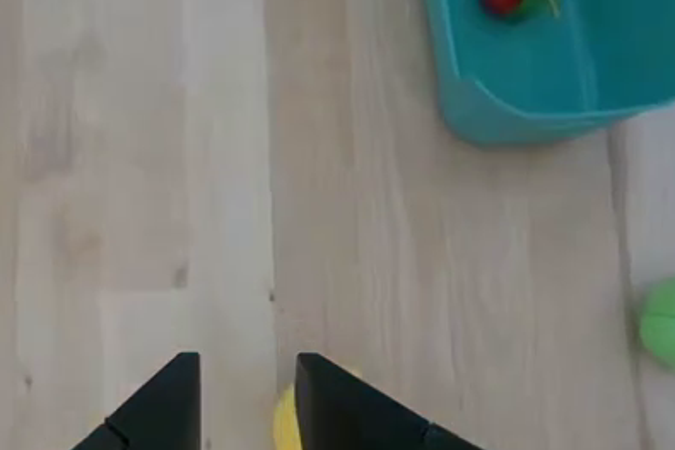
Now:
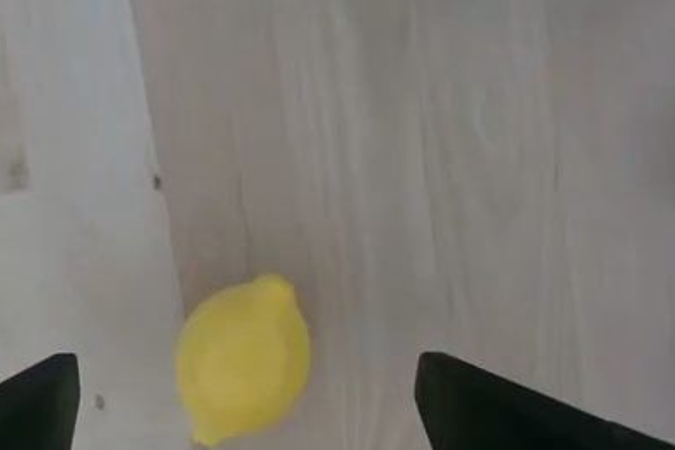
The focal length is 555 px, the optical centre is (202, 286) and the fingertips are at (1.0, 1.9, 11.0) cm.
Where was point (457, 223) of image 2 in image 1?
[468, 353]
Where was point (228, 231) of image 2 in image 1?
[313, 335]
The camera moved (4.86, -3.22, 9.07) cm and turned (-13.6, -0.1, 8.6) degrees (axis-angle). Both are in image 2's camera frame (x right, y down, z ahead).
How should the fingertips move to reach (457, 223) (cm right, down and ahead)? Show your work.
In image 1: (468, 353)
Lens distortion: small
Without the rotation = (468, 353) rotated by (13.6, 0.1, -8.6) degrees = (469, 180)
Parallax in y = 180 − 223 = -43 px
Pixels from centre = 180 − 286 = -106 px
Depth = (focal length × move down − pixels from centre × move ahead) ÷ parallax = (555 × (-3.22) − (-106) × 9.07) ÷ (-43) = (-1787.1 − (-961.42)) ÷ (-43) = -825.68 ÷ (-43) = 19.2 cm
Right of the camera = (x − centre x) × depth ÷ focal length = (457 − 202) × 19.2 ÷ 555 = 8.8 cm
Down from the camera = (y − centre y) × depth ÷ focal length = (223 − 286) × 19.2 ÷ 555 = -2.2 cm
From the fingertips = (right, down, depth) − fingertips = (8.8, -2.2, 19.2) − (1.0, 1.9, 11.0) = (7.8, -4.1, 8.2) cm
Between the fingers? no
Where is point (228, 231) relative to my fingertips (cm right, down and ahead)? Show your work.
In image 1: (313, 335)
Lens distortion: small
Without the rotation = (313, 335) rotated by (13.6, 0.1, -8.6) degrees = (311, 185)
Parallax in x = 311 − 228 = 83 px
Pixels from centre = 311 − 202 = 109 px
Depth = (focal length × move right − pixels from centre × move ahead) ÷ parallax = (555 × 4.86 − 109 × 9.07) ÷ 83 = (2697.3 − 988.63) ÷ 83 = 1708.67 ÷ 83 = 20.6 cm
Right of the camera = (x − centre x) × depth ÷ focal length = (228 − 202) × 20.6 ÷ 555 = 1.0 cm
Down from the camera = (y − centre y) × depth ÷ focal length = (231 − 286) × 20.6 ÷ 555 = -2.0 cm
From the fingertips = (right, down, depth) − fingertips = (1.0, -2.0, 20.6) − (1.0, 1.9, 11.0) = (0.0, -3.9, 9.6) cm
Between the fingers? no
